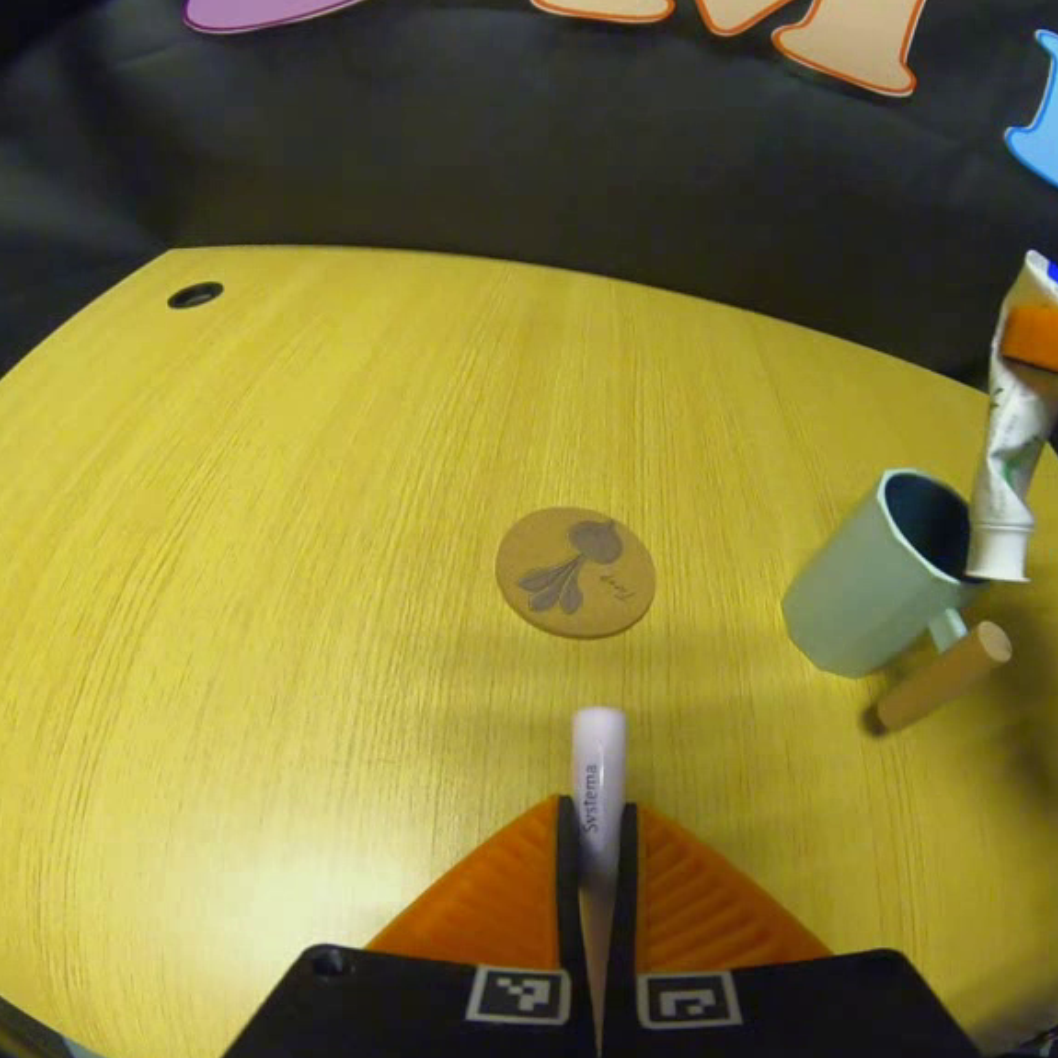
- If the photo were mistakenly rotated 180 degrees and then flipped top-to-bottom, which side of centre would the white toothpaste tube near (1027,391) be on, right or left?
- Left.
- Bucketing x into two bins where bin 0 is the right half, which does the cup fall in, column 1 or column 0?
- Column 0.
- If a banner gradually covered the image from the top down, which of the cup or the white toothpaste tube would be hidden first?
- The white toothpaste tube.
